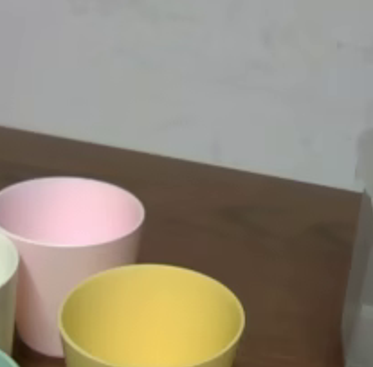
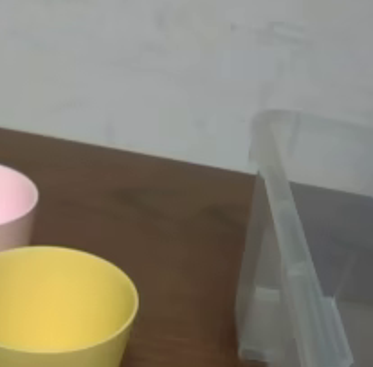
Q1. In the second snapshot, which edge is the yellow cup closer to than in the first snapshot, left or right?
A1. left

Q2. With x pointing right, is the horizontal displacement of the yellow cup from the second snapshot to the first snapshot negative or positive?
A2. positive

